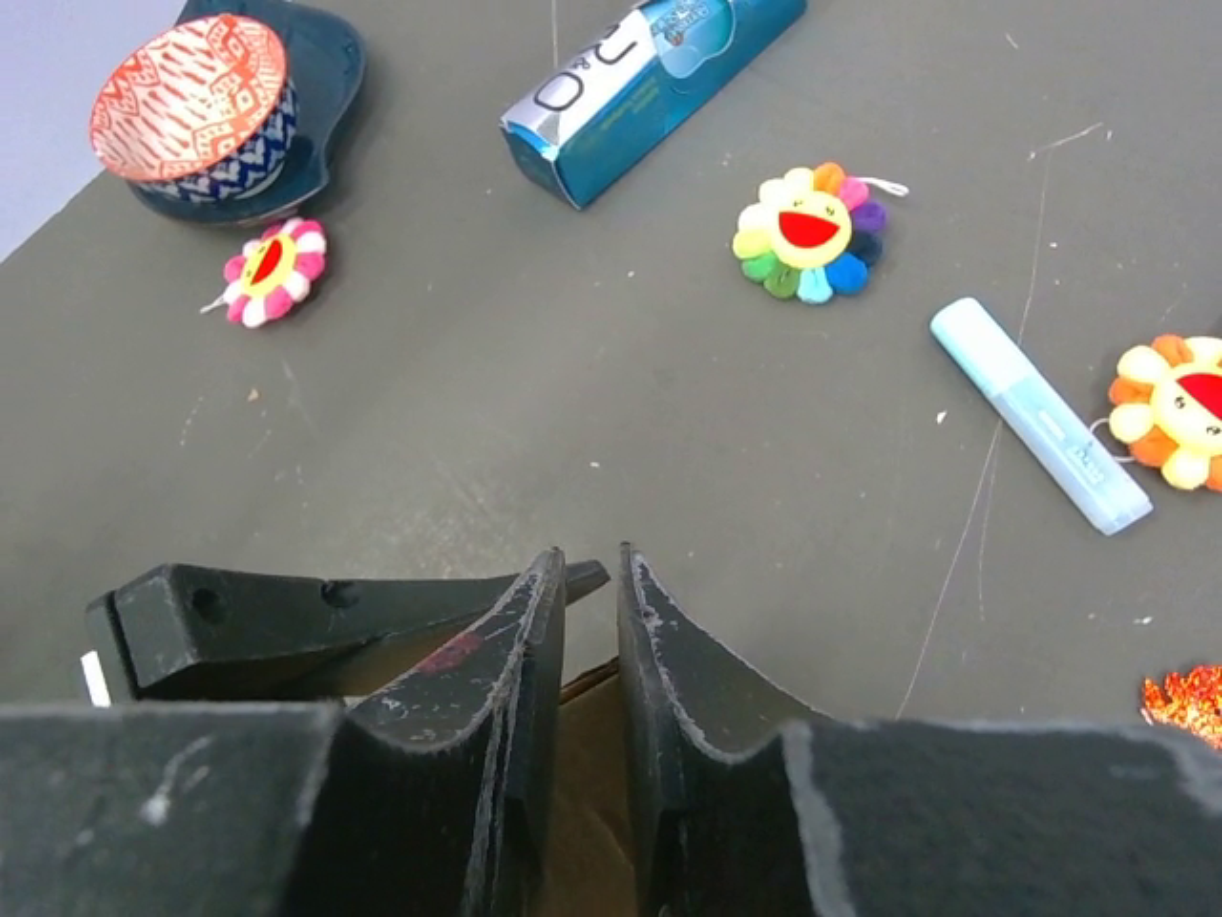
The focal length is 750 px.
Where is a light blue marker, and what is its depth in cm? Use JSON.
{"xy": [1110, 497], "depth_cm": 30.1}
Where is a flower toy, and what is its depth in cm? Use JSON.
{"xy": [1165, 392], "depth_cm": 30.4}
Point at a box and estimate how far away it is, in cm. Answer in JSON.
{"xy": [613, 104], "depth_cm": 38.4}
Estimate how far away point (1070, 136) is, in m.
0.376
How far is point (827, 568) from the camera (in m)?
0.323
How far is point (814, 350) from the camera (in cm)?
35.9
